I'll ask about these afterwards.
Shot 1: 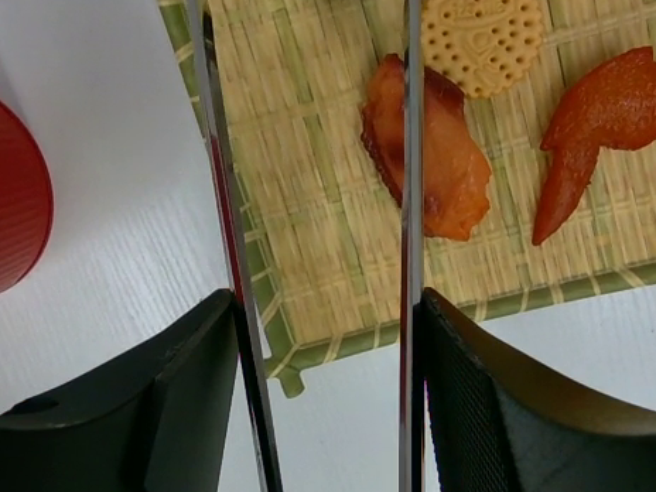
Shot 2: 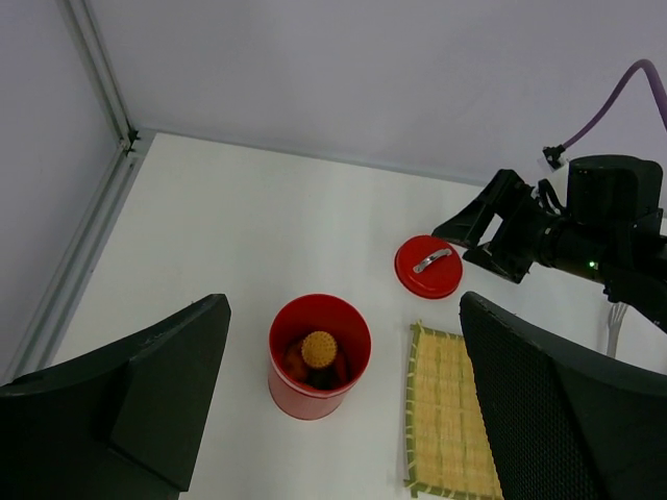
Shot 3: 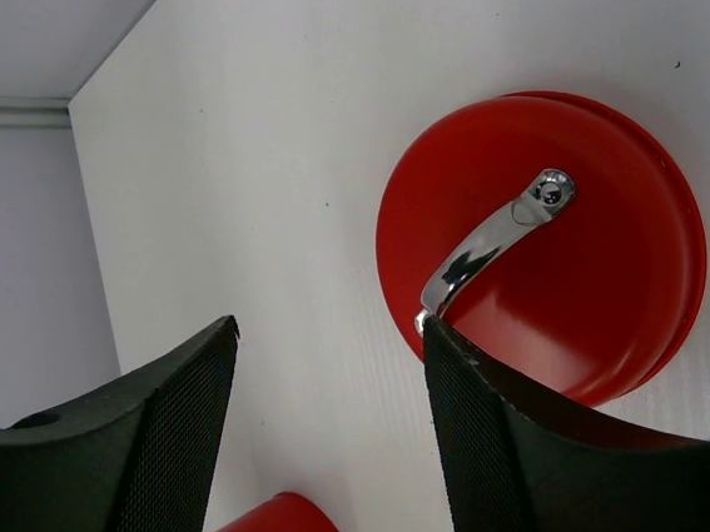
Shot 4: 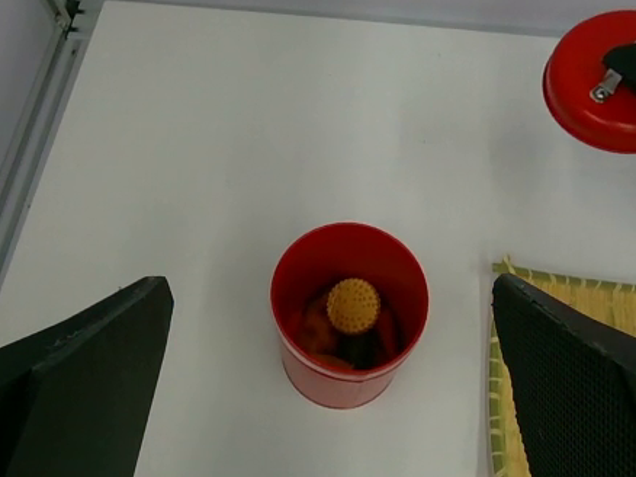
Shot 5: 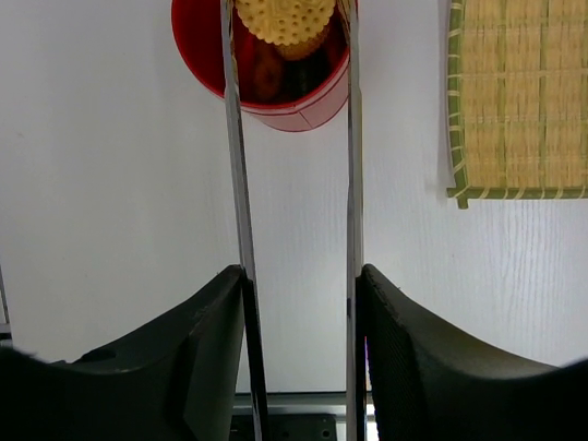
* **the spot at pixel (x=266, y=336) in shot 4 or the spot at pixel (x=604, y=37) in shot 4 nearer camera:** The spot at pixel (x=604, y=37) in shot 4.
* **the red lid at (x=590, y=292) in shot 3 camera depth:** 0.138 m.
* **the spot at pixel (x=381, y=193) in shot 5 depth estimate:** 0.386 m.
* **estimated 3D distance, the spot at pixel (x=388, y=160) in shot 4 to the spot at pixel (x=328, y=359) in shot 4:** 0.227 m.
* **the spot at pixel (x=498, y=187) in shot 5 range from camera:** 0.362 m.
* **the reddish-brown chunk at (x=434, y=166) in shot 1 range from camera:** 0.209 m.
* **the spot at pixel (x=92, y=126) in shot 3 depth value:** 0.478 m.
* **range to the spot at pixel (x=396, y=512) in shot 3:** 0.247 m.
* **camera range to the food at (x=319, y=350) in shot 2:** 0.512 m.
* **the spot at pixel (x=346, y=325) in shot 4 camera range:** 0.472 m.
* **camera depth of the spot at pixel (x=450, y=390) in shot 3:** 0.115 m.
